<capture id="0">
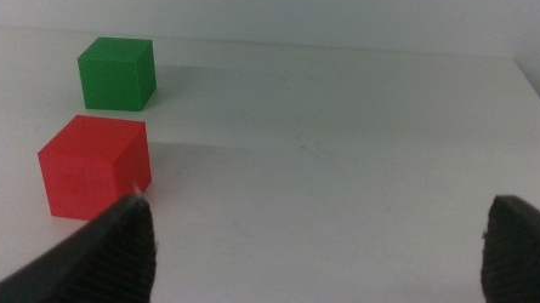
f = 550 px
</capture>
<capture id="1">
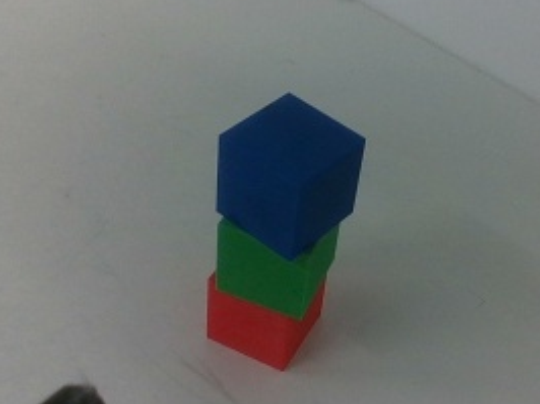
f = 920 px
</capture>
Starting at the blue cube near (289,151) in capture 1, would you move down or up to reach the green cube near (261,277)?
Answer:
Down.
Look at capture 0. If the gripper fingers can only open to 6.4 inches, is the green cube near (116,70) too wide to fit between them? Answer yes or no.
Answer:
No.
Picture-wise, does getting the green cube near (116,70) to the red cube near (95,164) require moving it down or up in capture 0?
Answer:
Down.
